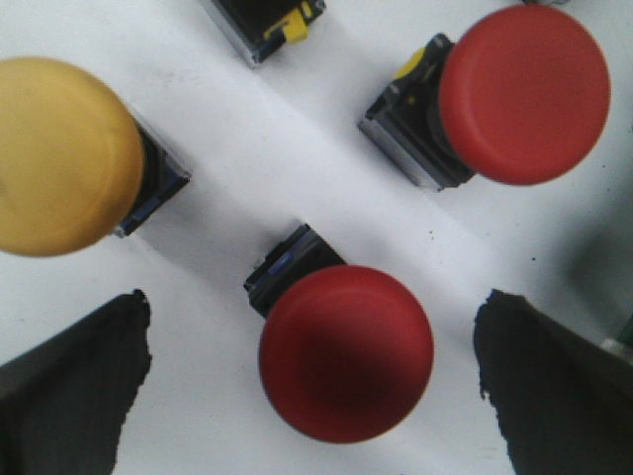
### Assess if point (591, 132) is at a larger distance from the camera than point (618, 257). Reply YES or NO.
NO.

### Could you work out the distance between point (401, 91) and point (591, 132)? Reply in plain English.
Point (401, 91) and point (591, 132) are 5.0 cm apart.

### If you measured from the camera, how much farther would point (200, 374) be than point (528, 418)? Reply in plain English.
Relative to point (528, 418), point (200, 374) is further back by 8.4 cm.

